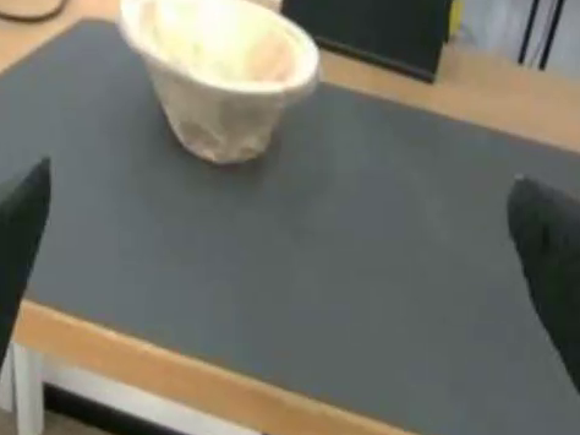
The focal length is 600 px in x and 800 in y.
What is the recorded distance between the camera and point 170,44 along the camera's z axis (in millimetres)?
517

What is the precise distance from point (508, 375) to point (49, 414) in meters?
1.173

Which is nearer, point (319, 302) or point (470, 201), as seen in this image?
point (319, 302)

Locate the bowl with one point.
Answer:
(217, 71)

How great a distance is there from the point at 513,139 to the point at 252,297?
15.65 inches

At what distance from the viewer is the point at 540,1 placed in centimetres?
290.0

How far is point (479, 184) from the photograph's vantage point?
1.765ft

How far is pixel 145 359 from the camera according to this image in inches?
12.02

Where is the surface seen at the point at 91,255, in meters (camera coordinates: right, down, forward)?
(-0.120, 0.017, 0.347)

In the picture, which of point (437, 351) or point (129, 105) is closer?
point (437, 351)

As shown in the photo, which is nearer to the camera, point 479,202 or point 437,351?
point 437,351

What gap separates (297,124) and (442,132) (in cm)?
15.5

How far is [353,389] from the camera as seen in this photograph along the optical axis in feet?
1.024

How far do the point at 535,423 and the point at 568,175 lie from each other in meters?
0.324

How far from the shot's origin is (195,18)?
53.6 centimetres

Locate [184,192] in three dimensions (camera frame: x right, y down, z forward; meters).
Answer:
(-0.076, -0.013, 0.420)

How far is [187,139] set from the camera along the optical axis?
1.446ft

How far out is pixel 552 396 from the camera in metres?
0.346
